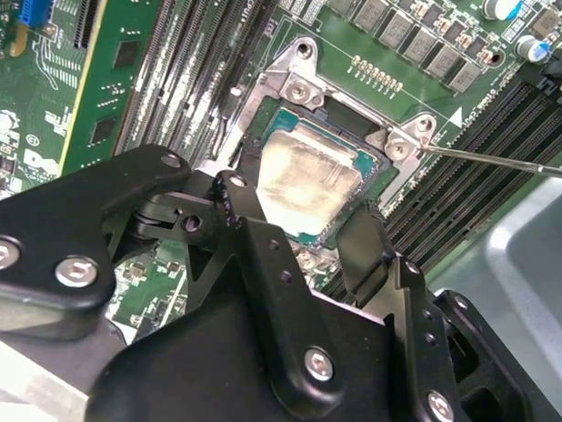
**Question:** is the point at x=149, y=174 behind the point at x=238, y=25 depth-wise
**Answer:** No.

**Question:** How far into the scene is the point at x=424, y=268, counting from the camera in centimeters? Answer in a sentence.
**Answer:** The z-distance from the camera to the point at x=424, y=268 is 18.4cm.

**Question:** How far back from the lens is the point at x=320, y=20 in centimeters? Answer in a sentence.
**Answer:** From the viewpoint of this photo, the point at x=320, y=20 is 12.3cm away.

